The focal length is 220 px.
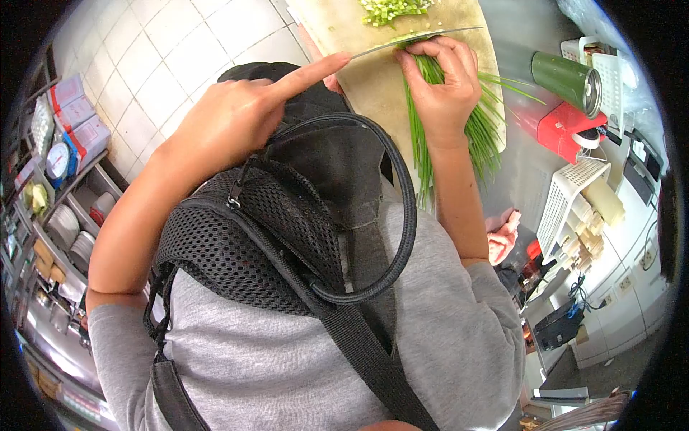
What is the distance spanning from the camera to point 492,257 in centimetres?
47.2

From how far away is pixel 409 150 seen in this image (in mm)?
280

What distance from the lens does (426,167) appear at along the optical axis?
0.292 m

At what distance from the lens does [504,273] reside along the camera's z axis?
2.007 feet

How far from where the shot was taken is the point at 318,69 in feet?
0.480

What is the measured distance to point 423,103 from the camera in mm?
196

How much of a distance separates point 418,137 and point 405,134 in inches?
0.72

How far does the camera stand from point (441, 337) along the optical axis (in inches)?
5.33

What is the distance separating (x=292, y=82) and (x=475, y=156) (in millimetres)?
296

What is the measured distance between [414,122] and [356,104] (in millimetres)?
78

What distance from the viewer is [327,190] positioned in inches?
8.59

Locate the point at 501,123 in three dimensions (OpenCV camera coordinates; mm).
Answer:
(262, -161, 255)

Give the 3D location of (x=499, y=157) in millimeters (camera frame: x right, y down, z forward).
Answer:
(284, -117, 298)

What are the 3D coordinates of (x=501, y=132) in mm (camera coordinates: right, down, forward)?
(266, -149, 263)

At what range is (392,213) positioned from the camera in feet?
0.588
